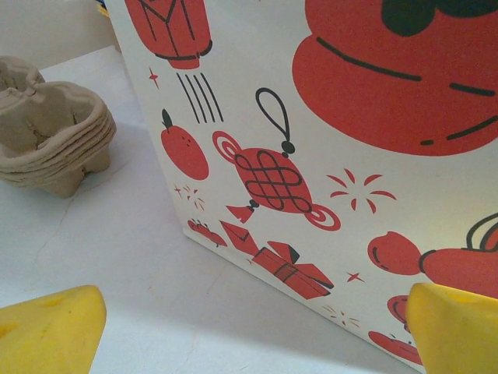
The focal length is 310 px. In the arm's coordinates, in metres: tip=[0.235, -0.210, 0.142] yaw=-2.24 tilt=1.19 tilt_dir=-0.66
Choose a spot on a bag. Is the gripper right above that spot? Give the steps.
Bag: at (327, 117)
Going straight down, the gripper lands: below the image
Gap right in the image ≈ 0.025 m
Gap up in the image ≈ 0.046 m
Image right, in the arm's axes = (cos(yaw), sin(yaw)) = (cos(-2.24), sin(-2.24)) = (-0.620, -0.784)
Image up, in the arm's axes = (-sin(yaw), cos(yaw)) = (0.784, -0.620)
Move = gap right × image right + gap up × image up = 0.025 × (-0.620, -0.784) + 0.046 × (0.784, -0.620) = (0.021, -0.048) m
Target = tip + move = (0.235, -0.210) + (0.021, -0.048) = (0.256, -0.258) m
Distance to move = √(0.021² + (-0.048)²) = 0.052 m
Lined up (within 0.02 m)? 0.052 ≥ 0.02, so no
